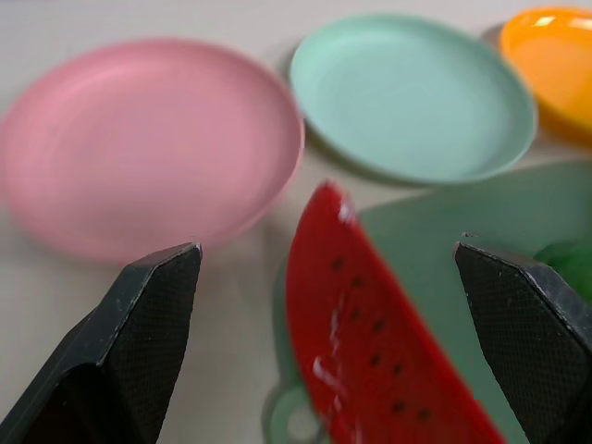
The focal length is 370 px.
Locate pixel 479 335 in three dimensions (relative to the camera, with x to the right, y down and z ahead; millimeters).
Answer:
(45, 28, 89)

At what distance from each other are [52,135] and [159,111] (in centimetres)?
7.8

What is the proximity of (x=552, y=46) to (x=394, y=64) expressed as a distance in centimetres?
19.2

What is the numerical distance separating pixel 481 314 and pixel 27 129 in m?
0.305

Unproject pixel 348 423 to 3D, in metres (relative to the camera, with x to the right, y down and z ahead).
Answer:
(0.023, 0.090, 0.162)

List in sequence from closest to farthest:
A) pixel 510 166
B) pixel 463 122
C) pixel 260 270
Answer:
1. pixel 260 270
2. pixel 510 166
3. pixel 463 122

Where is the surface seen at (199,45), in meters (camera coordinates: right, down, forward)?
(-0.083, -0.152, 0.308)

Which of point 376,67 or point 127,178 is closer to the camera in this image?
point 127,178

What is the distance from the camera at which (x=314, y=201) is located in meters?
0.158

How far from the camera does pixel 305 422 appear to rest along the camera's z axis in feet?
0.585

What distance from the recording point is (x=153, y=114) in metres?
0.284

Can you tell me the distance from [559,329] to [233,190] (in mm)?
211

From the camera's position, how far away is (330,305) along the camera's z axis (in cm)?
15.7

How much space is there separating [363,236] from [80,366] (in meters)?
0.106

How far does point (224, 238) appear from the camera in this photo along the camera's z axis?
0.219m

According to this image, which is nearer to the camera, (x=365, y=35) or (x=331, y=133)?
(x=331, y=133)

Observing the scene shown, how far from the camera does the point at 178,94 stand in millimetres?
298

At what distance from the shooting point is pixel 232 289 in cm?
21.5

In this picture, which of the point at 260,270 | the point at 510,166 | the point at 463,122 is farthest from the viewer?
the point at 463,122

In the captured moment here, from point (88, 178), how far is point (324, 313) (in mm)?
188

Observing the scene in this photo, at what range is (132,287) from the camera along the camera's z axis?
6.8cm

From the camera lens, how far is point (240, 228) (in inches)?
8.66

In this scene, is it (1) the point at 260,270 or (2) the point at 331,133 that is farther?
(2) the point at 331,133
